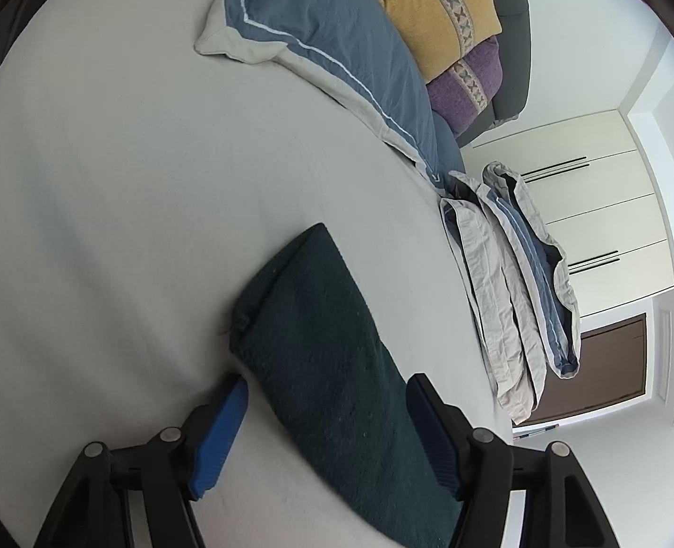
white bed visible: Yes.
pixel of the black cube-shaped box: No black cube-shaped box in this image.
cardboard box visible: No.
